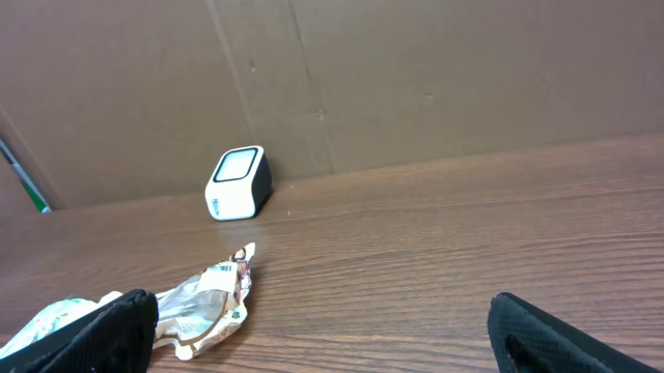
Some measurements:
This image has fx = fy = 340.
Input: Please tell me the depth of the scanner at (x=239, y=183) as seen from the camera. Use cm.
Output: 55.9 centimetres.
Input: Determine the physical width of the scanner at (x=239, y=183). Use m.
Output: 0.119 metres.
